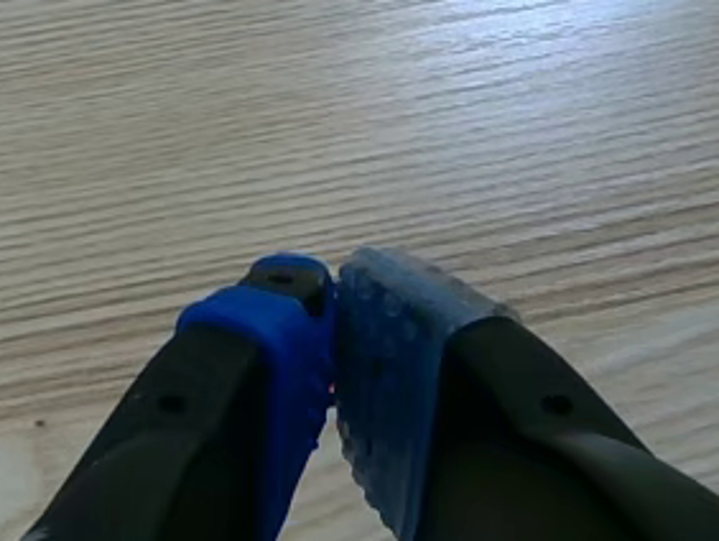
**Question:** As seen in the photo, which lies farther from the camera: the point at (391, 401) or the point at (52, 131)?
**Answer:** It would be the point at (52, 131).

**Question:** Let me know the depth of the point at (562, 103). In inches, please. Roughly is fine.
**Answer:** It's 7 in away.

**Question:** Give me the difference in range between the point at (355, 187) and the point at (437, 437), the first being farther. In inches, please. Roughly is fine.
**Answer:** 3 in, approximately.

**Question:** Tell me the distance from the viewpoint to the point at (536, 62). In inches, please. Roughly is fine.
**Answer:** Roughly 8 in from the viewpoint.

